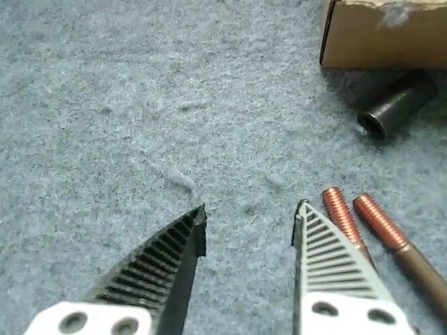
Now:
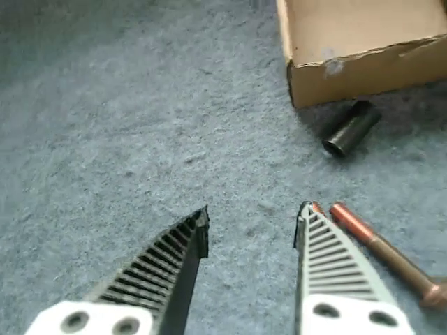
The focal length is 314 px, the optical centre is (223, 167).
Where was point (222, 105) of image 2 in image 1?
[234, 45]
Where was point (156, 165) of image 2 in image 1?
[142, 105]
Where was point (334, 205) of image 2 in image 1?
[360, 196]
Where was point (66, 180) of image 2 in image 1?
[26, 104]
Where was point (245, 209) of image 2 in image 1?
[247, 180]
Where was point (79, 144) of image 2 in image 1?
[47, 62]
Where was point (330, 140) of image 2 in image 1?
[372, 113]
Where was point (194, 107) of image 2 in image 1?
[198, 41]
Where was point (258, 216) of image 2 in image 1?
[262, 193]
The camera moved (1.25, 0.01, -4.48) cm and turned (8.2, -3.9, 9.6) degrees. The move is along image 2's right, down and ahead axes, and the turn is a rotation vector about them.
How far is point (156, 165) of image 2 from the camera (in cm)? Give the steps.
In image 1: (142, 105)
Lens distortion: small
With the camera's turn undone = (142, 105) rotated by (-8.2, 3.9, -9.6) degrees = (160, 163)
Shift in x = 160 - 156 = 4 px, too small to triangulate
Depth ≈ 24.3 cm
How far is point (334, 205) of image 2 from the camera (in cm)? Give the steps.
In image 1: (360, 196)
Lens distortion: small
With the camera's turn undone = (360, 196) rotated by (-8.2, 3.9, -9.6) degrees = (396, 217)
Shift in x = 396 - 334 = 62 px
Pixels from centre = 396 - 223 = 173 px
Depth = (focal length × move right - pixels from centre × move ahead) / shift = (314 × 1.25 - 173 × (-4.48)) / 62 = (392.5 - (-775.04)) / 62 = 1167.54 / 62 = 18.8 cm
